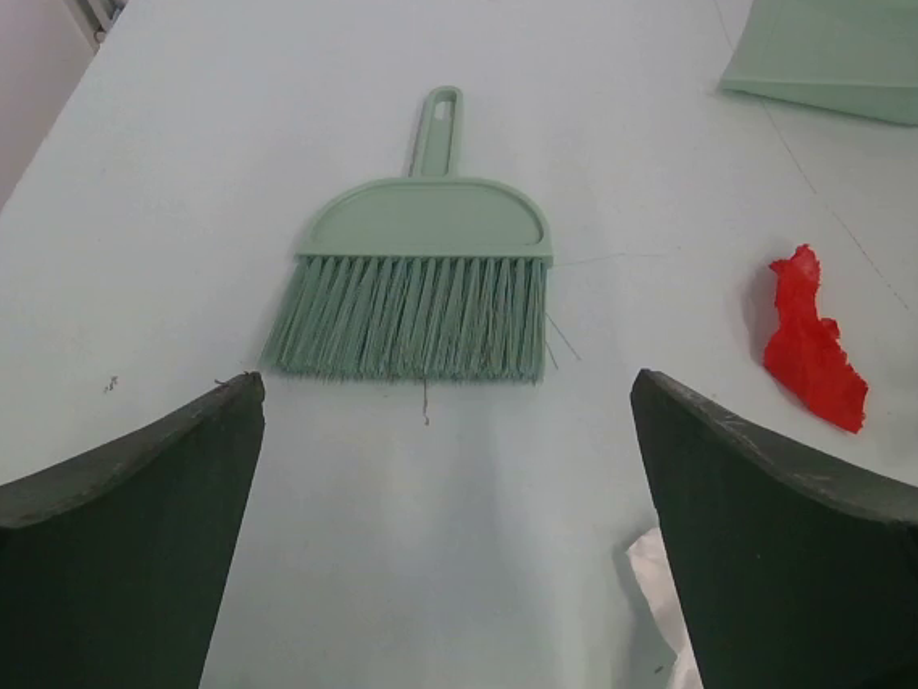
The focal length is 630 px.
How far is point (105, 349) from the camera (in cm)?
28.4
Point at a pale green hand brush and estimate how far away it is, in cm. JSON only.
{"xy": [418, 284], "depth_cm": 28.8}
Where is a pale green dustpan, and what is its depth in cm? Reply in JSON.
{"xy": [859, 36], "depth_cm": 38.1}
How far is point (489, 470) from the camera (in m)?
0.237
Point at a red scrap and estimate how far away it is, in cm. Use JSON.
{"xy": [805, 357], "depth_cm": 24.7}
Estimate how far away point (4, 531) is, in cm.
6.6
